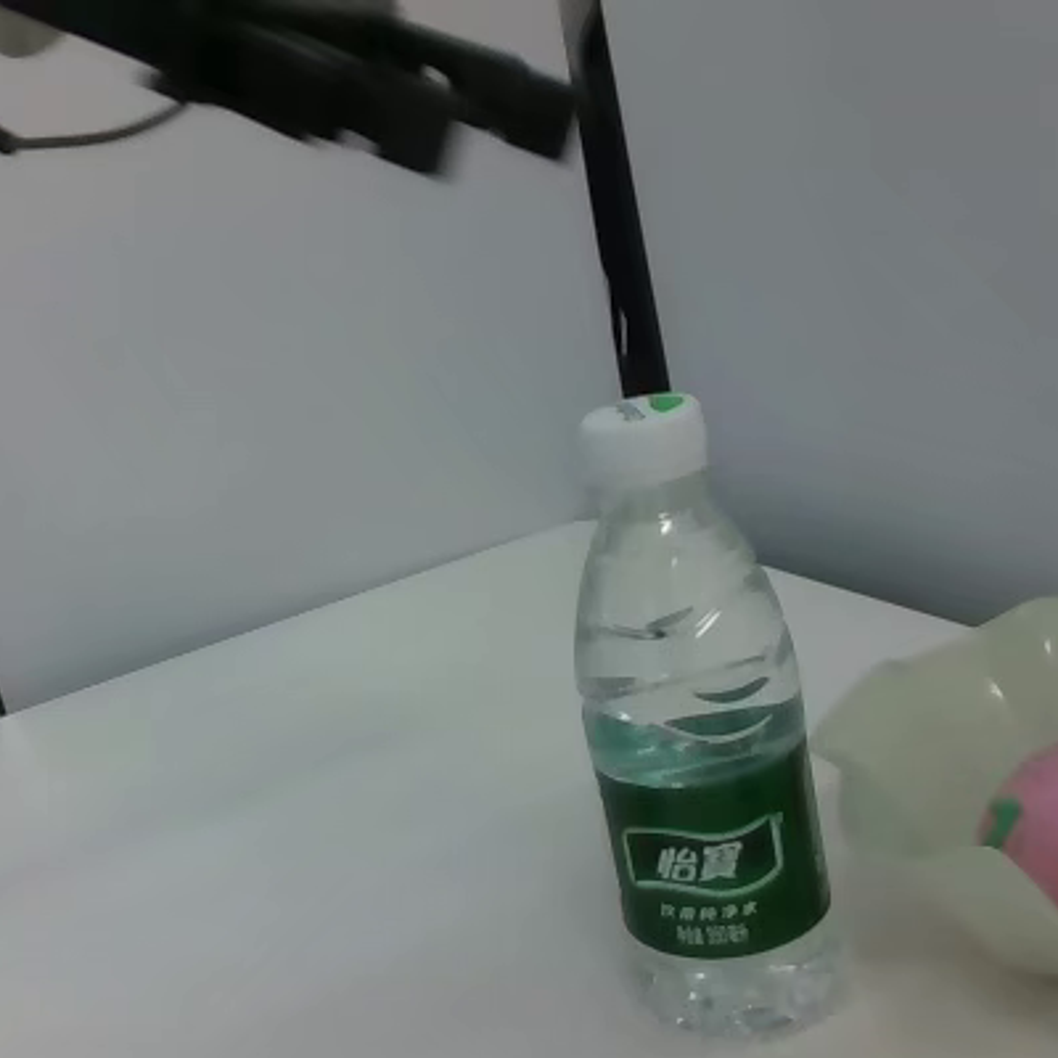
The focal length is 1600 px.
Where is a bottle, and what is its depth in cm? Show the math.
Pixel: (683, 641)
Endpoints: (645, 397), (742, 1035)
Apparent size = sqrt((742 - 645)**2 + (1035 - 397)**2) = 645 px
Real size ~ 17.9 cm
Distance from the camera = focal length * real size / apparent size = 1600 * 17.9 / 645 = 44.4 cm
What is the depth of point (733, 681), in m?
0.418
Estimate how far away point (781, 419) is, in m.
0.822
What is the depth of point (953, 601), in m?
0.738
